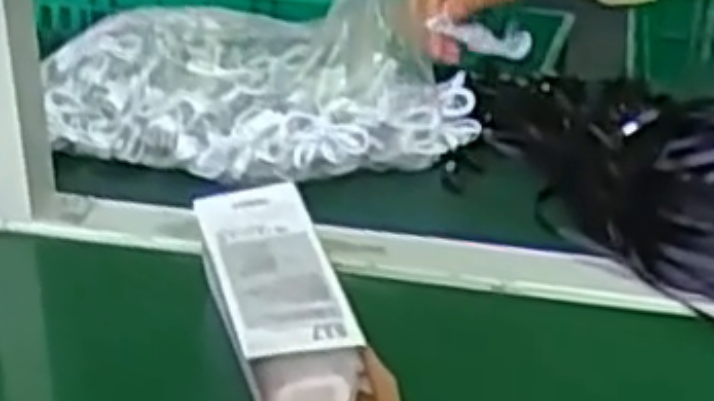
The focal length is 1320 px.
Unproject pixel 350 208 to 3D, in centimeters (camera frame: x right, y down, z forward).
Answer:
(-0.4, 0.6, 92.5)

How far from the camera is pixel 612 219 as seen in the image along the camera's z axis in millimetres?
861

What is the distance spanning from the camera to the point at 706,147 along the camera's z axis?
3.103 ft

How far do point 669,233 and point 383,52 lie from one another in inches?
9.57

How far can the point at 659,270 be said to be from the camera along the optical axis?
0.83 metres

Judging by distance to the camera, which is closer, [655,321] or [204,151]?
[655,321]

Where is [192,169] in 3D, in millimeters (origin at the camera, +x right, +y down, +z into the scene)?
(-117, -22, 937)

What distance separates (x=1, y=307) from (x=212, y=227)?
0.798ft

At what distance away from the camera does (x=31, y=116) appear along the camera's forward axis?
0.87 m

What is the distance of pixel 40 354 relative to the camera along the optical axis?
3.092 feet

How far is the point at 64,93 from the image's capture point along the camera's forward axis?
3.187 feet

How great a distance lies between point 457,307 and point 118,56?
1.117ft

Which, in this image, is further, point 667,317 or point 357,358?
point 667,317

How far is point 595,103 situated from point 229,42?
0.962 feet

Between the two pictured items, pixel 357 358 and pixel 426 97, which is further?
pixel 426 97

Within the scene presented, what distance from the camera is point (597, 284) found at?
82.3 cm

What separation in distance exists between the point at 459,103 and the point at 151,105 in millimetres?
230

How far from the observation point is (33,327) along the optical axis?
934 millimetres

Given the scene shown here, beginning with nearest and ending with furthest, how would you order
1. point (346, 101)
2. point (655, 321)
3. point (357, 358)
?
point (357, 358), point (655, 321), point (346, 101)

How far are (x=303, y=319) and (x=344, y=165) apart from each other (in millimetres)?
263

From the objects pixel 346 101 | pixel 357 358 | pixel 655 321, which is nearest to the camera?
pixel 357 358

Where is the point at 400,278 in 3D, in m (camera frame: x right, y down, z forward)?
(0.028, 0.050, 0.845)

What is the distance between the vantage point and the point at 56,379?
945 millimetres
